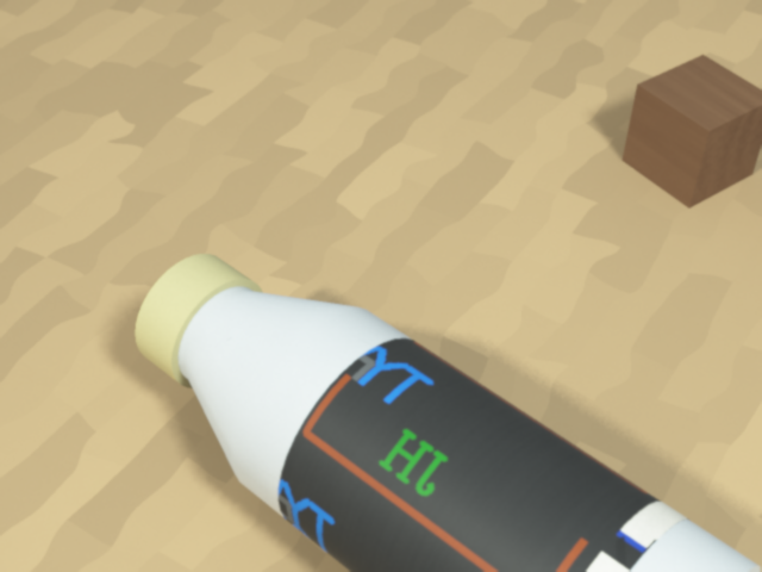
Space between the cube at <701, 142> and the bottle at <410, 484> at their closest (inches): 4.8
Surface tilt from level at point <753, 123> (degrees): 90
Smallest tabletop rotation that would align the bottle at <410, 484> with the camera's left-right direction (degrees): 42
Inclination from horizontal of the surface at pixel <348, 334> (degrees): 11
